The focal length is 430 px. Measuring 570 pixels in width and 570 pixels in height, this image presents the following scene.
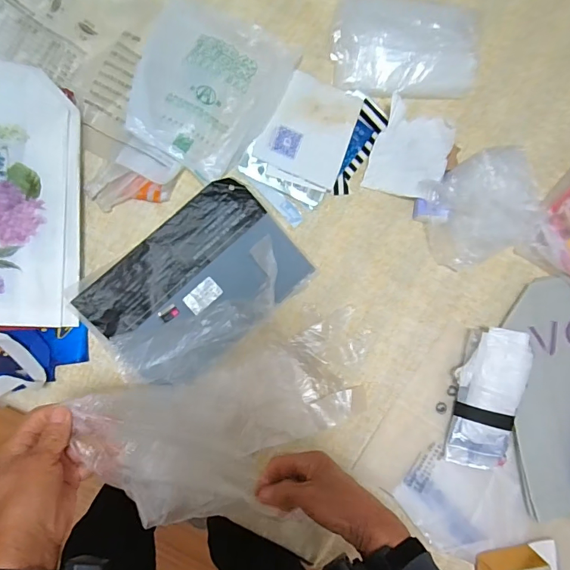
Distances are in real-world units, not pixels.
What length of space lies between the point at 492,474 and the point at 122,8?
81.5 centimetres

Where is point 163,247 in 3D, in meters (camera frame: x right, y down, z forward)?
(-0.162, -0.048, 0.575)

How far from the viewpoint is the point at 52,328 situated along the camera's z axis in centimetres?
53.8

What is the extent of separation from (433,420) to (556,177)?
1.298 ft

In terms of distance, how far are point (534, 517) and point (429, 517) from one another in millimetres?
153

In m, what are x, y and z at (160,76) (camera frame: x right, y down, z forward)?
(-0.156, -0.259, 0.564)

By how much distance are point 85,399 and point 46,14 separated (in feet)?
1.605

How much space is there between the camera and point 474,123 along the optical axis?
648 millimetres

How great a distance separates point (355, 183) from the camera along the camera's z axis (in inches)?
24.99

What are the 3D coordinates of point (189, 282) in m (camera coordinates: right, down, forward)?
(-0.131, -0.002, 0.587)

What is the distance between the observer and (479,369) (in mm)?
608

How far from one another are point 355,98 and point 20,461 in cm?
58.1

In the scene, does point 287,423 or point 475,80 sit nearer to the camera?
point 287,423

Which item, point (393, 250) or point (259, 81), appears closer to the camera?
point (259, 81)

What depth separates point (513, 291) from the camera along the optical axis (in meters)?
0.650

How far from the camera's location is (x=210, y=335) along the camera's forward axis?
59.0 cm

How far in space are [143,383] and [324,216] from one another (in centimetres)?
33.8

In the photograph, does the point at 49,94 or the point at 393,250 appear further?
the point at 393,250

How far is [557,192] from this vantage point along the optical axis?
2.125 feet

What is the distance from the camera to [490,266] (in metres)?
0.662

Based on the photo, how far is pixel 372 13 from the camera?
61.9 centimetres
